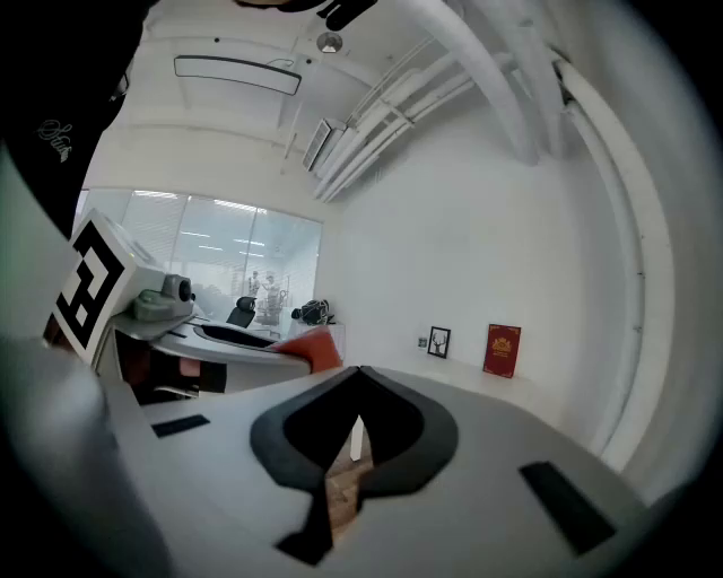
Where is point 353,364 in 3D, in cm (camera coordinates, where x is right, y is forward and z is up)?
(-12.2, 196.3, -96.7)

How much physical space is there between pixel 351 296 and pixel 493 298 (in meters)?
1.628

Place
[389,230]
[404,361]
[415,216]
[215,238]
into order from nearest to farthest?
[404,361], [415,216], [389,230], [215,238]

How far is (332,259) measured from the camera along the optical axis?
279.6 cm

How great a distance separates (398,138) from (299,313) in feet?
8.675

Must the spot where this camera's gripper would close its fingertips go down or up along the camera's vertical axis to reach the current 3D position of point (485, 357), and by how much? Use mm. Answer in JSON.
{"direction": "down", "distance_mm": 356}

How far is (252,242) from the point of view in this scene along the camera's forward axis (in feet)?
7.258

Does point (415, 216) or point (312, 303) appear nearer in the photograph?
point (415, 216)

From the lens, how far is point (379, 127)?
148.3 cm

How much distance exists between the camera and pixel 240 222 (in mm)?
2110

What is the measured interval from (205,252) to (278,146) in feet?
6.875

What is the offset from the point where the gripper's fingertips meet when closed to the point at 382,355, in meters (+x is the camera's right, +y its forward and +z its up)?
(0.193, 1.467, -0.628)

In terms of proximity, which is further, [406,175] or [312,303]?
[312,303]

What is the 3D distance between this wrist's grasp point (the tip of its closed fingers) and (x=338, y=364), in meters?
0.029

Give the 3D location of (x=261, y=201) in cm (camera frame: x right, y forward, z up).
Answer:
(-154.8, 223.1, 127.0)

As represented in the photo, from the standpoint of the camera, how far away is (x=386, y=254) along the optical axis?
1712 millimetres

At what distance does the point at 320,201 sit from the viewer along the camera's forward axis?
2.713 m

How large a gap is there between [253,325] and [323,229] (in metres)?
1.866

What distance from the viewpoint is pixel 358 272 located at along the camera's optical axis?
7.031ft

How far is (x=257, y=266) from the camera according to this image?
7.395 ft

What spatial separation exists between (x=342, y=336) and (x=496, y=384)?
1.839 m

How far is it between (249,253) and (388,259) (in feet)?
6.489

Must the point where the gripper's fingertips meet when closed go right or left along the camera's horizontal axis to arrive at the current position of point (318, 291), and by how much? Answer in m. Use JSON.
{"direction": "left", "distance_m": 0.716}

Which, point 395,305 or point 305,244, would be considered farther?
point 305,244

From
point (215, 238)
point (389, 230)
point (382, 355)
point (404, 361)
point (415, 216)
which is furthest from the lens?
point (215, 238)

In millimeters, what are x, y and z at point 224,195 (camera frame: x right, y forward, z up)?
(-2044, 1935, 1310)

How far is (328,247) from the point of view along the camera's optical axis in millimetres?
2772
